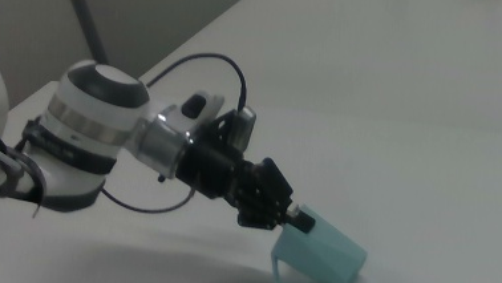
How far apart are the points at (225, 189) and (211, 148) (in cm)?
6.0
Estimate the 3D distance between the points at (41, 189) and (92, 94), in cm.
12.0
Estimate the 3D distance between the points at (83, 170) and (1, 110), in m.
0.192
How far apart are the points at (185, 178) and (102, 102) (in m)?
0.151
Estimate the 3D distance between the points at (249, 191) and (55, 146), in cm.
23.4
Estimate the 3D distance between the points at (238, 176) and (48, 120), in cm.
23.1
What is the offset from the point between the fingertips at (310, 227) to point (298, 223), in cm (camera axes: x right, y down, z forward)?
-1.4, -0.6, -1.1
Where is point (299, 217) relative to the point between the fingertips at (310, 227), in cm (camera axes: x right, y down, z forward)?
-1.2, -1.4, -1.3
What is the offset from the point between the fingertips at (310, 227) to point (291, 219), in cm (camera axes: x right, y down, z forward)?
-2.3, -1.1, -1.1
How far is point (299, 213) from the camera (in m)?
1.022
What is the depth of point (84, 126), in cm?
92.2
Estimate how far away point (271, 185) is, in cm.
99.7
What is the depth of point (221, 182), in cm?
102.4
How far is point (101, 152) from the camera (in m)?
0.941
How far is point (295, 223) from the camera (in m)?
1.021
